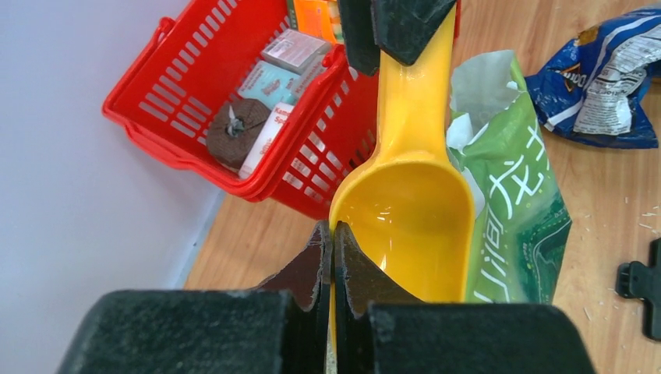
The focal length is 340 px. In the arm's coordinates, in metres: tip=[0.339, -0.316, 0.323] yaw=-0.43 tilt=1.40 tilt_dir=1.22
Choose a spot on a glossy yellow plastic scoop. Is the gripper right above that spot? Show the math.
Glossy yellow plastic scoop: pixel (405, 226)
Where the gripper would land: (446, 318)
Offset right in the image ≈ 0.027 m (measured in the arm's xy plane; from this camera angle, the point appears left of the landing spot)
Offset up in the image ≈ 0.005 m
Image right, in the arm's axes = (cos(yaw), sin(yaw)) = (cos(-0.43), sin(-0.43)) = (0.909, -0.417)
Image up, in the arm's axes = (-sin(yaw), cos(yaw)) = (0.417, 0.909)
Move = offset right * image right + offset up * image up = 0.027 * (0.909, -0.417) + 0.005 * (0.417, 0.909) = (0.027, -0.007) m
Target = tip + move = (0.339, -0.316) + (0.027, -0.007) = (0.366, -0.323) m
Distance to move = sqrt(0.027^2 + (-0.007)^2) = 0.028 m
Lined up (within 0.02 m)? 0.028 >= 0.02, so no
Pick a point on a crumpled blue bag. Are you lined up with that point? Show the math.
Crumpled blue bag: pixel (599, 86)
Where the gripper would land: (446, 318)
Offset right in the image ≈ 0.201 m
Offset up in the image ≈ 0.208 m
Image right, in the arm's axes = (cos(yaw), sin(yaw)) = (cos(-0.43), sin(-0.43)) = (0.909, -0.417)
Image up, in the arm's axes = (-sin(yaw), cos(yaw)) = (0.417, 0.909)
Move = offset right * image right + offset up * image up = 0.201 * (0.909, -0.417) + 0.208 * (0.417, 0.909) = (0.269, 0.105) m
Target = tip + move = (0.339, -0.316) + (0.269, 0.105) = (0.608, -0.211) m
Distance to move = sqrt(0.269^2 + 0.105^2) = 0.289 m
Lined up (within 0.02 m)? 0.289 >= 0.02, so no
